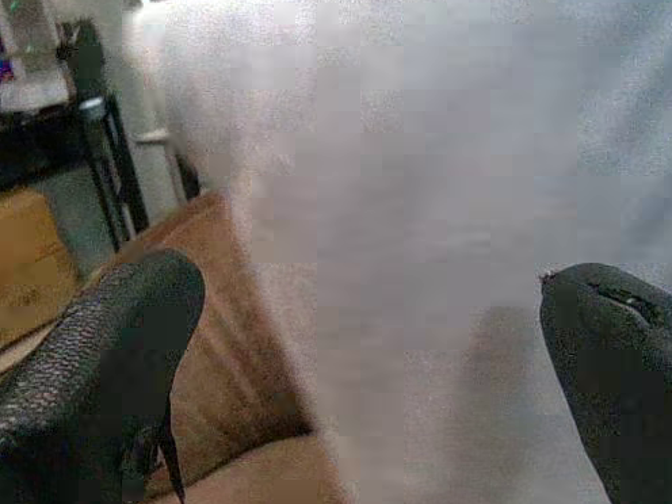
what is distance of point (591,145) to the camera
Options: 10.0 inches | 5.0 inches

5.0 inches

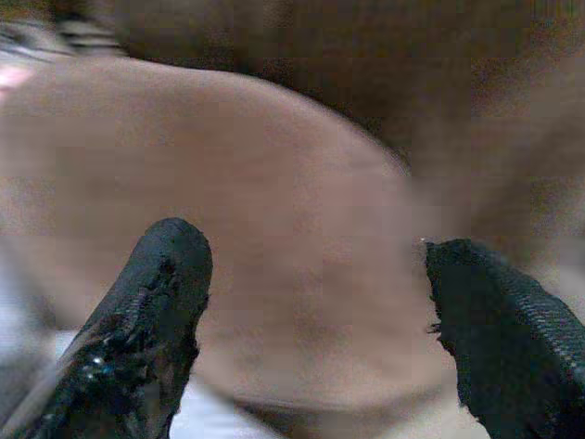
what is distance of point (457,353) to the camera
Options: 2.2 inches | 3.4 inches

3.4 inches

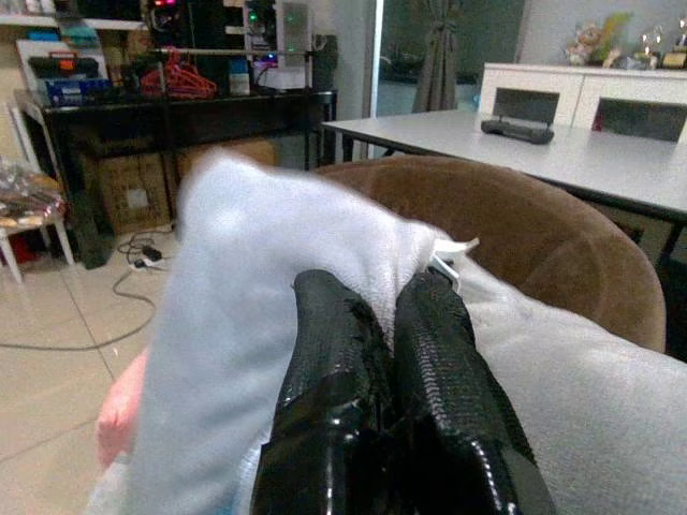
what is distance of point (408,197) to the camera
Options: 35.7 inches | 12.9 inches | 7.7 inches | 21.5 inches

35.7 inches

